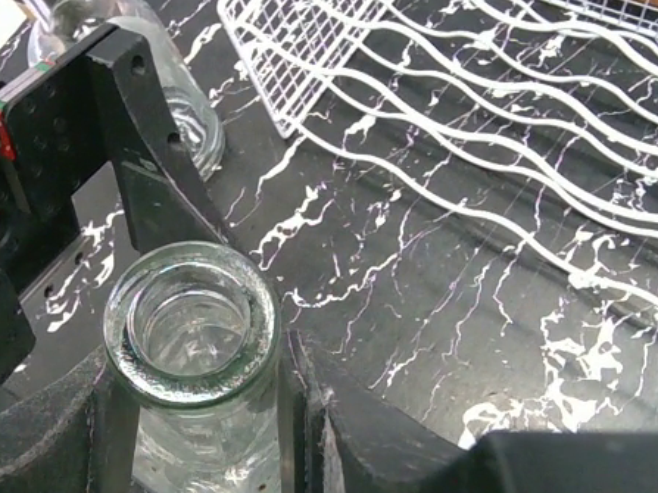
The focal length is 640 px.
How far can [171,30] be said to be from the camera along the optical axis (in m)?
0.578

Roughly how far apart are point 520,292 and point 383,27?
0.791 feet

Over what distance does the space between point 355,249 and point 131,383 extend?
0.361m

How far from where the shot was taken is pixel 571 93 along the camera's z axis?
47.5 centimetres

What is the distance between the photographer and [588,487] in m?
0.034

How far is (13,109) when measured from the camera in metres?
0.190

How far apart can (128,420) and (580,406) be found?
337 mm

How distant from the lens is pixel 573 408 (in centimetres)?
39.4

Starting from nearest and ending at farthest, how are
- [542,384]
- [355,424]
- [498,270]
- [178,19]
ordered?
[355,424] < [542,384] < [498,270] < [178,19]

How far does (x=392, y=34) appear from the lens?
52.6 cm

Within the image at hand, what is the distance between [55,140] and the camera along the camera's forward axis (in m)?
0.212

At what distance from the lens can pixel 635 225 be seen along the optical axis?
430 millimetres

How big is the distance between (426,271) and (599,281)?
0.105 metres

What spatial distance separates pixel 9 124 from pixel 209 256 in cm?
12.1

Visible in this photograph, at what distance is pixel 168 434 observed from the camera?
0.112 metres

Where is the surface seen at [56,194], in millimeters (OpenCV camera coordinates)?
(-99, -19, 223)

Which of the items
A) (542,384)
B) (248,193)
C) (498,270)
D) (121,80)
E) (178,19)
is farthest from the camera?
(178,19)

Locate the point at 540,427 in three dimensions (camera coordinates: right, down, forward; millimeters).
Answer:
(124, 108, 393)

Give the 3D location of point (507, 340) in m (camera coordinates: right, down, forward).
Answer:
(0.110, 0.060, 0.416)

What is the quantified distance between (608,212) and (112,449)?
39.9 cm

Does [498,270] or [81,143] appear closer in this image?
[81,143]

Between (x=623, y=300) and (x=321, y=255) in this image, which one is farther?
(x=321, y=255)

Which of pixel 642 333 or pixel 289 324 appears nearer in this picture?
pixel 642 333
